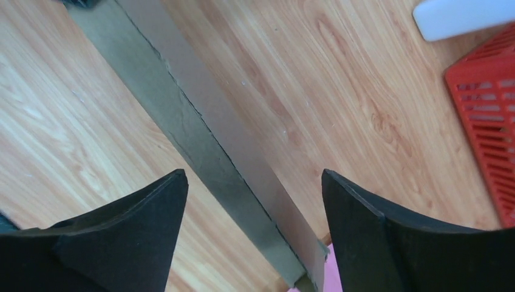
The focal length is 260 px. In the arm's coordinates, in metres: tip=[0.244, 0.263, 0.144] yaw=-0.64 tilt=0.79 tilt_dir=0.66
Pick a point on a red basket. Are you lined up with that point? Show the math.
Red basket: at (480, 77)
Spot straight below the gripper: (244, 176)
Offset right in the image ≈ 0.274 m
Offset up in the image ≈ 0.072 m
Image right, in the arm's axes = (cos(yaw), sin(yaw)) = (cos(-0.64), sin(-0.64)) = (0.802, -0.597)
Image up, in the arm's axes = (-sin(yaw), cos(yaw)) = (0.597, 0.802)
Move = offset right * image right + offset up * image up = 0.274 * (0.802, -0.597) + 0.072 * (0.597, 0.802) = (0.263, -0.106) m
Target = tip + move = (0.244, 0.263) + (0.263, -0.106) = (0.507, 0.157) m
Distance to move = sqrt(0.263^2 + (-0.106)^2) = 0.284 m
Lined up (within 0.02 m)? 0.284 >= 0.02, so no
